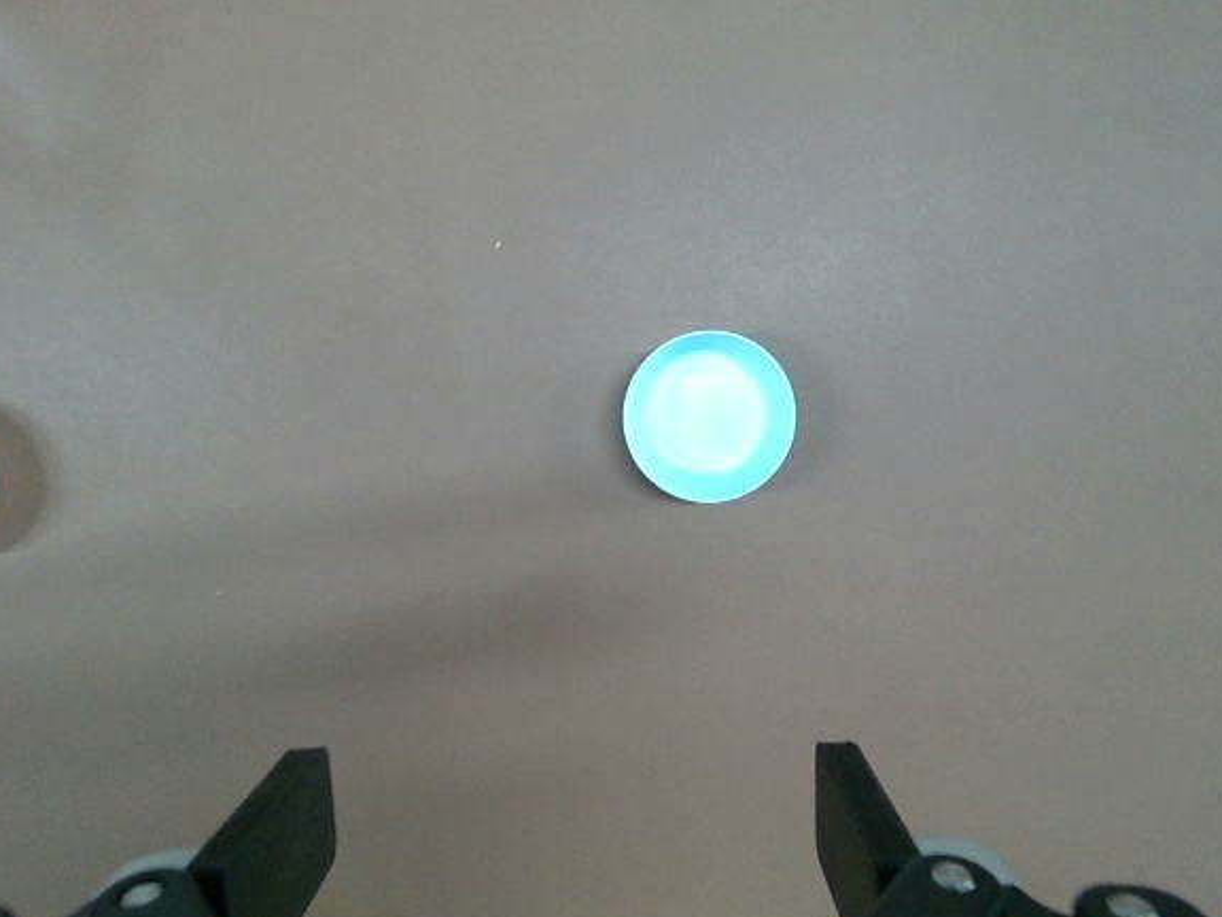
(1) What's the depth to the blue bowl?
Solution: Approximately 59.6 cm.
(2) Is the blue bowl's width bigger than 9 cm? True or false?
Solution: True.
